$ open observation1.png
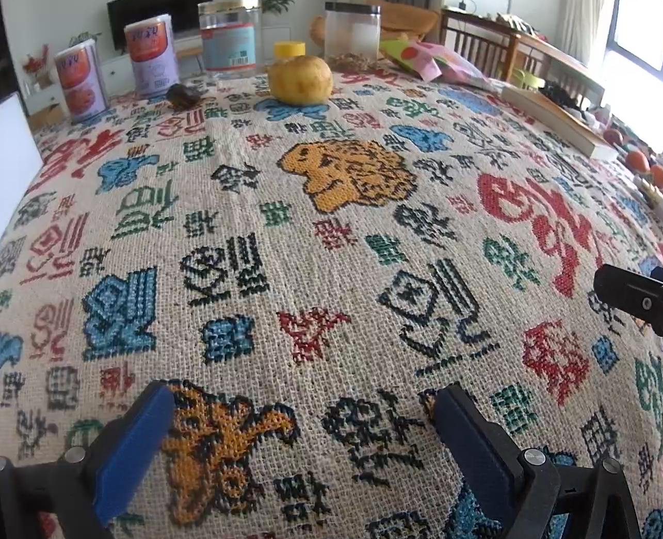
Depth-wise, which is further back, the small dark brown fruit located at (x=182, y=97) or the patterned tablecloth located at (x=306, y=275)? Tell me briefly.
The small dark brown fruit is further away.
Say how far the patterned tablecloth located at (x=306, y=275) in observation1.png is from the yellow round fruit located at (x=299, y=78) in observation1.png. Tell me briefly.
Best guess: 0.222 meters.
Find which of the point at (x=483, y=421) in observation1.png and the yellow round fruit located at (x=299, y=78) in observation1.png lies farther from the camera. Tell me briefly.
The yellow round fruit located at (x=299, y=78) in observation1.png, I'd say.
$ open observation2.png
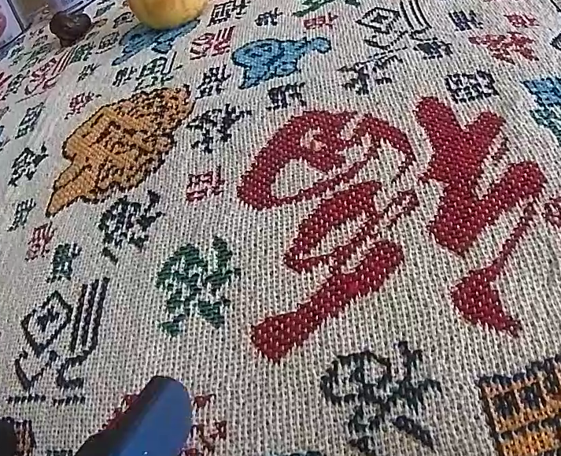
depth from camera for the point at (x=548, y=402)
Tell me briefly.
Estimated at 0.117 meters.
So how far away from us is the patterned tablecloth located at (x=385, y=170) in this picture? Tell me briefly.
The depth is 0.190 meters.
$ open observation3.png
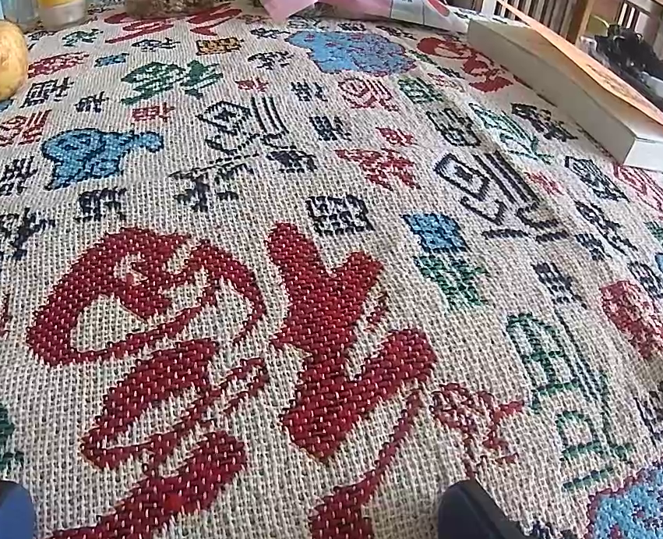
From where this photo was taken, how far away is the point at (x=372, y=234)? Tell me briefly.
The depth is 0.180 meters.
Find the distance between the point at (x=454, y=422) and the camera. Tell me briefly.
Estimated at 0.128 meters.
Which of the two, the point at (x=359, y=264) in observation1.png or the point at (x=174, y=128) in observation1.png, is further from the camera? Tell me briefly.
The point at (x=174, y=128) in observation1.png is farther.
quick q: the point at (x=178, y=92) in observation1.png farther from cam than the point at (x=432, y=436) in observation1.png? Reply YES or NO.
YES
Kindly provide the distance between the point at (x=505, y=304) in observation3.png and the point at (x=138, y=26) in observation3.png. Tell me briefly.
0.356 meters
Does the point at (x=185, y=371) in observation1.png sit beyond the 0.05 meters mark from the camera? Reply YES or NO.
YES
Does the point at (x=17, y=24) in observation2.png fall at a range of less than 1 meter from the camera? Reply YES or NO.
YES
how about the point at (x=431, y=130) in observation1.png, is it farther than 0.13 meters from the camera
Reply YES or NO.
YES
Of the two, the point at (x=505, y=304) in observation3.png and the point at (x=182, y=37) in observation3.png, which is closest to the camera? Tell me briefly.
The point at (x=505, y=304) in observation3.png sits closer.
